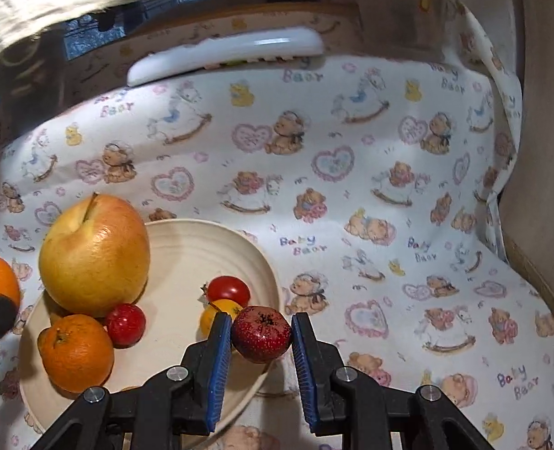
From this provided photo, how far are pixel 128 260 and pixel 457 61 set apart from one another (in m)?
0.347

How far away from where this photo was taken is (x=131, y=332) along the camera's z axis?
14.7 centimetres

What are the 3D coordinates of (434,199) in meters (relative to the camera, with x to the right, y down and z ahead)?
(0.146, -0.026, 0.230)

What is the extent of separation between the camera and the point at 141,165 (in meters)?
0.195

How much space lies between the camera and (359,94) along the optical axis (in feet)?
0.599

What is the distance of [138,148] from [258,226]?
4.80 inches

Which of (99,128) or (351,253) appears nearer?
(99,128)

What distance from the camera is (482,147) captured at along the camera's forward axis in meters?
0.215

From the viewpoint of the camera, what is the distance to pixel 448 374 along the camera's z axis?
5.18 inches

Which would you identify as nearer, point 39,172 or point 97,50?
point 39,172

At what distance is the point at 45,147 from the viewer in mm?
164

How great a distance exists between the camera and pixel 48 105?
0.591 ft

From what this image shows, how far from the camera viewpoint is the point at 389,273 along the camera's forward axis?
9.07 inches

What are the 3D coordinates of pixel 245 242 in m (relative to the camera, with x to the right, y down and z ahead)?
(-0.022, 0.012, 0.200)

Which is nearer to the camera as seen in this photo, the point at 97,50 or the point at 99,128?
the point at 99,128

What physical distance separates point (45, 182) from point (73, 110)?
0.224ft
